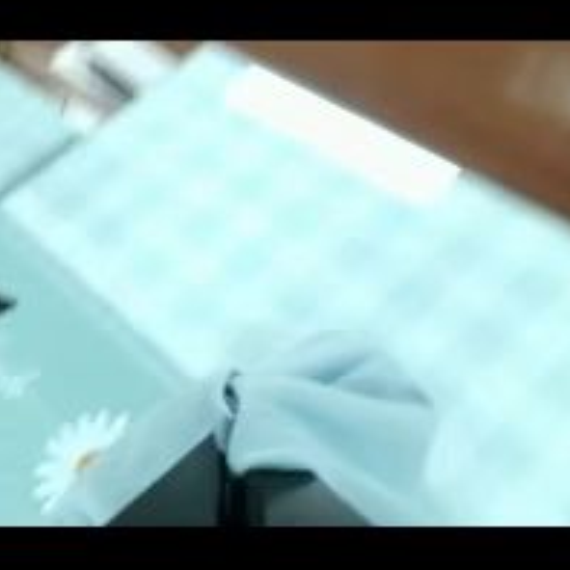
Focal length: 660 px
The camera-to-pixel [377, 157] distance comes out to 724 millimeters.
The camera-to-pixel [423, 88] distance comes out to 757 millimeters.
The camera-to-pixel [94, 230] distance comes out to 751 millimeters.
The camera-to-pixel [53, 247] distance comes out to 746 millimeters.
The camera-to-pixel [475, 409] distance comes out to 568 millimeters.
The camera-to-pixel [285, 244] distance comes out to 698 millimeters.
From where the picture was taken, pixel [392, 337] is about 621 millimeters away.
